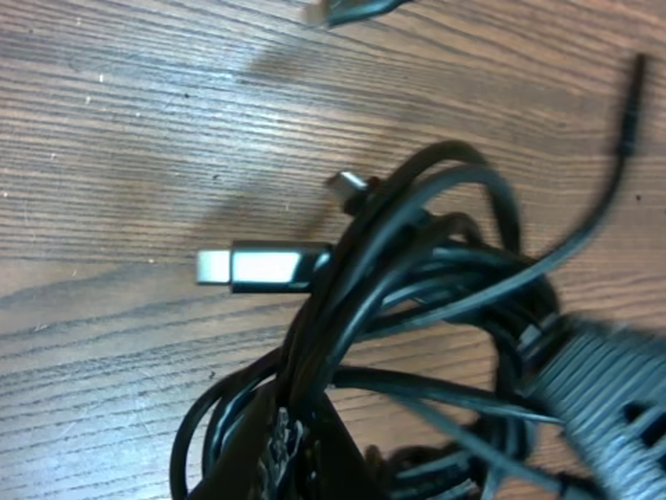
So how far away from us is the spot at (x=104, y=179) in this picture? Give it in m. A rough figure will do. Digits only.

0.19

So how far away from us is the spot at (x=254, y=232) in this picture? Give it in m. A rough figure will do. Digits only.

0.22

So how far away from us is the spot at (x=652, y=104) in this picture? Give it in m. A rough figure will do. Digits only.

0.30

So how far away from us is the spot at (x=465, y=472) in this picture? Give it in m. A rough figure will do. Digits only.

0.13

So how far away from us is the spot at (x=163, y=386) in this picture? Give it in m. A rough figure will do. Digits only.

0.21

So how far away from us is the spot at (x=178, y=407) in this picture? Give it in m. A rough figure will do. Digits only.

0.22

